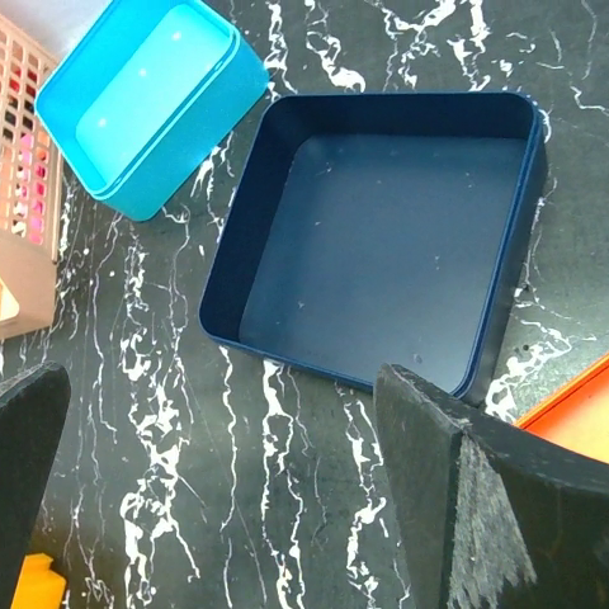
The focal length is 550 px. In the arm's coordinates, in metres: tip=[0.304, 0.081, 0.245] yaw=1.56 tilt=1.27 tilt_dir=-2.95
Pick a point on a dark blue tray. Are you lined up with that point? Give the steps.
Dark blue tray: pixel (369, 256)
Where the gripper would land if lowered vertically: (430, 443)
Offset right in the picture ~ -0.026 m
Offset up in the picture ~ 0.129 m
Picture right, in the arm's axes = (cos(yaw), sin(yaw)) = (cos(1.56), sin(1.56)) = (0.011, 1.000)
Picture up, in the arm's axes = (-sin(yaw), cos(yaw)) = (-1.000, 0.011)
Move = offset right * picture right + offset up * picture up = -0.026 * (0.011, 1.000) + 0.129 * (-1.000, 0.011) = (-0.129, -0.025) m
Target = tip + move = (0.304, 0.081) + (-0.129, -0.025) = (0.175, 0.056) m
Distance to move = sqrt((-0.129)**2 + (-0.025)**2) = 0.131 m
Lined up (within 0.02 m)? 0.131 >= 0.02, so no
